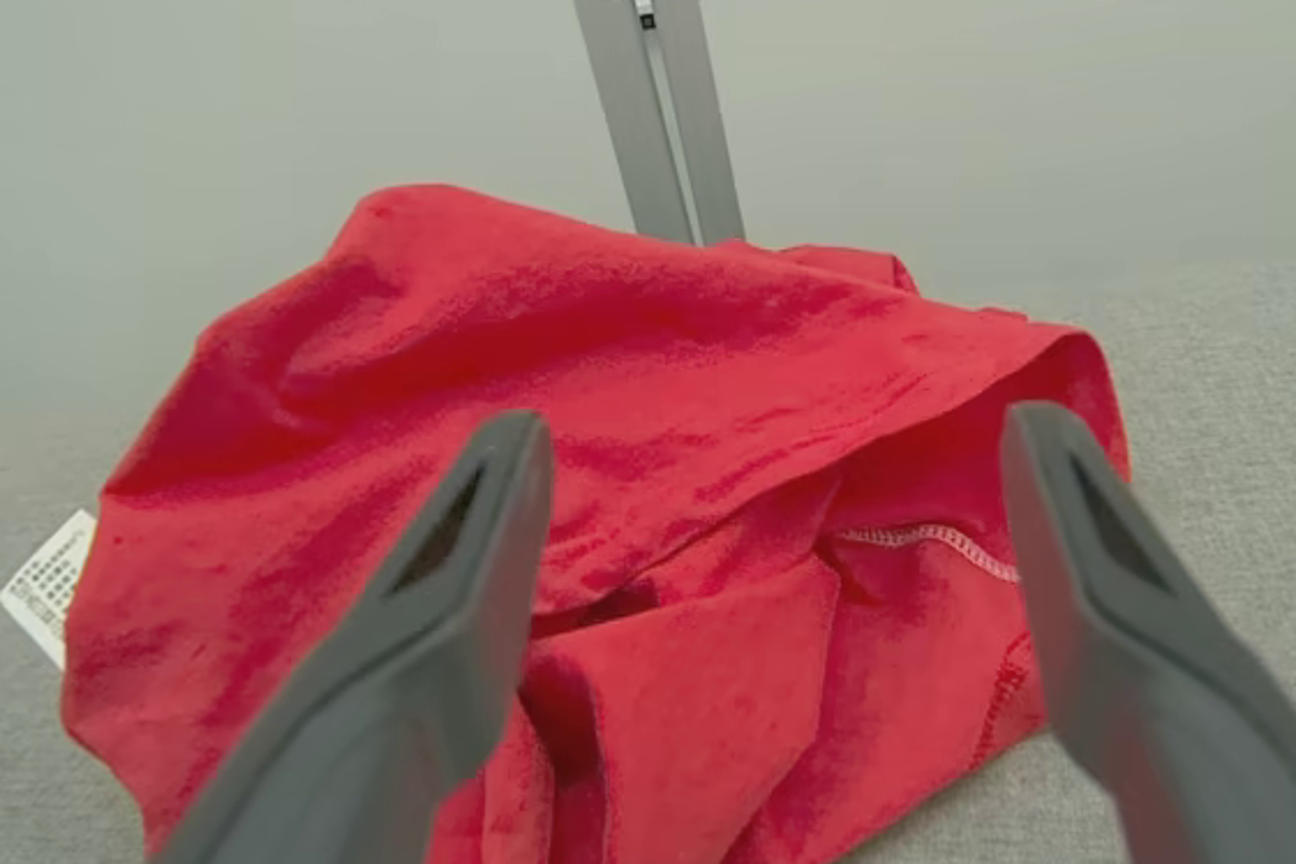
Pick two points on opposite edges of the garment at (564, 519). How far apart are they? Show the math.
Real size ~ 17.7 cm
Edges: (342, 231), (829, 862)
Apparent size = sqrt((829 - 342)**2 + (862 - 231)**2) = 797 px
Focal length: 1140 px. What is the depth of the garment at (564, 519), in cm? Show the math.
Distance from the camera = focal length * real size / apparent size = 1140 * 17.7 / 797 = 25.3 cm
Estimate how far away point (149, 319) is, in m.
0.90
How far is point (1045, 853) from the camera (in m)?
0.24
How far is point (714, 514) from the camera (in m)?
0.26
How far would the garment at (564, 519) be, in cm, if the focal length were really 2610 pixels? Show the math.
Distance from the camera = focal length * real size / apparent size = 2610 * 17.7 / 797 = 58.0 cm
